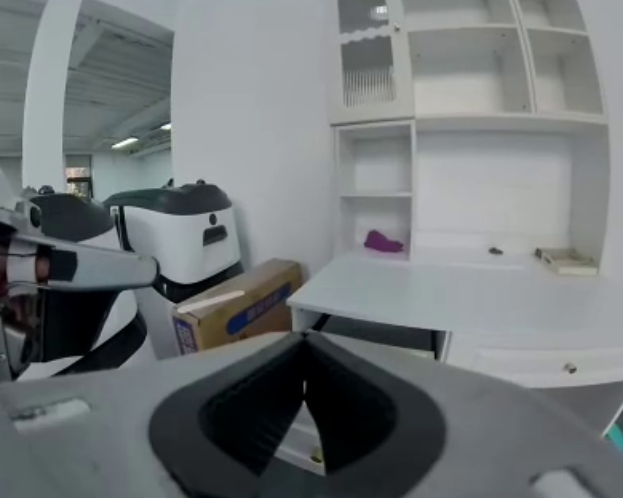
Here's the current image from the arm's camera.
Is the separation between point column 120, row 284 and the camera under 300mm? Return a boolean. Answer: true
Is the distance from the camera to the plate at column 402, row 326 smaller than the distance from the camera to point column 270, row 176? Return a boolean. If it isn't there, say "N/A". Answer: N/A
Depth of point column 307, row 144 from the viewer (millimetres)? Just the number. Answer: 1074
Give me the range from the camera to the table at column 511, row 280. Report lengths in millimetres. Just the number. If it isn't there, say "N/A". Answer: 621
